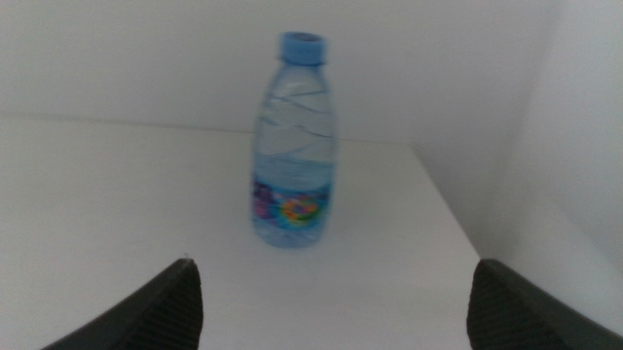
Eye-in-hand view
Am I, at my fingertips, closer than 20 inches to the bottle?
Yep.
